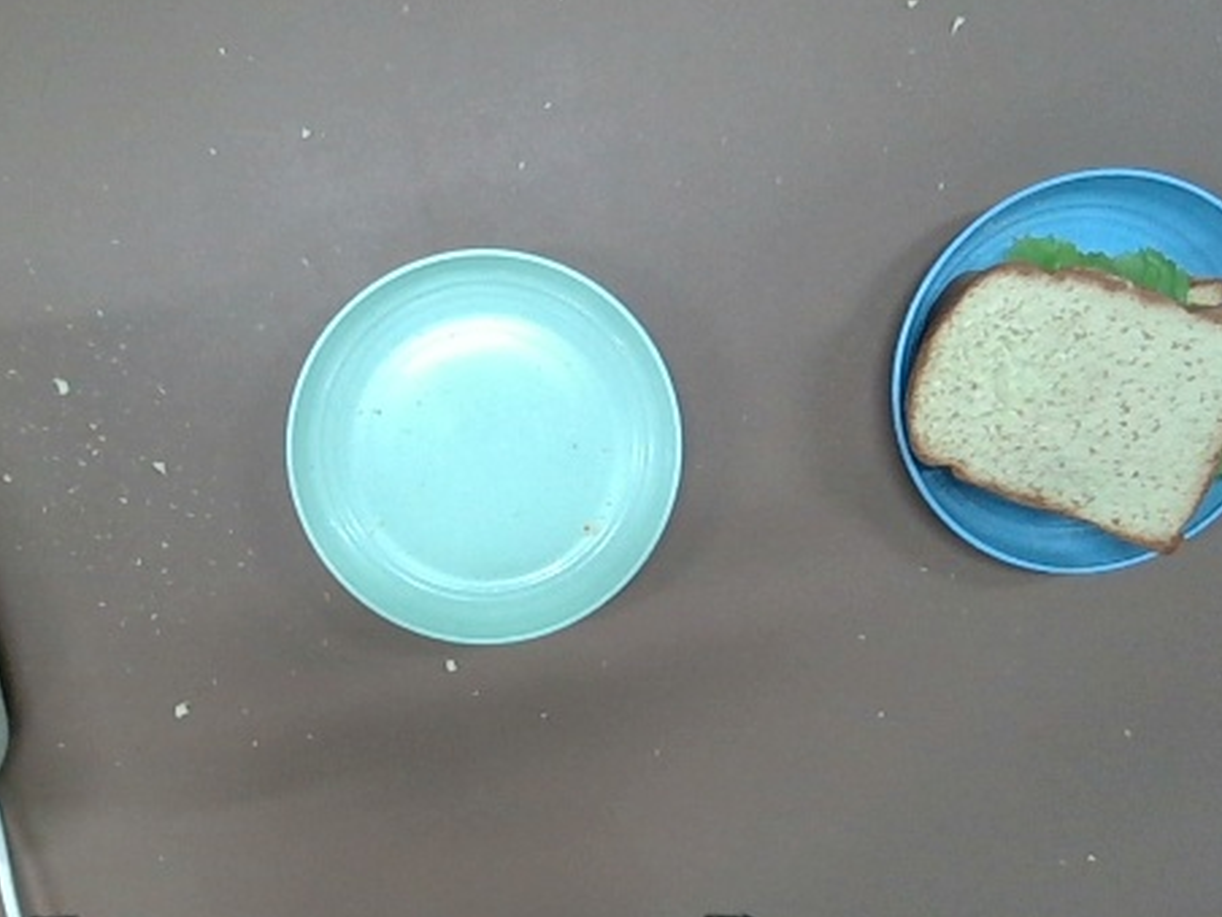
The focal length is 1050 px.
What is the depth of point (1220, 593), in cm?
55.7
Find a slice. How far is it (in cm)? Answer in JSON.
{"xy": [1088, 396], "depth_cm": 48.2}
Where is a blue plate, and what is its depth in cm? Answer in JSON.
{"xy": [482, 428], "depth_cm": 54.2}
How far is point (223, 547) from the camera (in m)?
0.560
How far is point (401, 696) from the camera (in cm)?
57.3
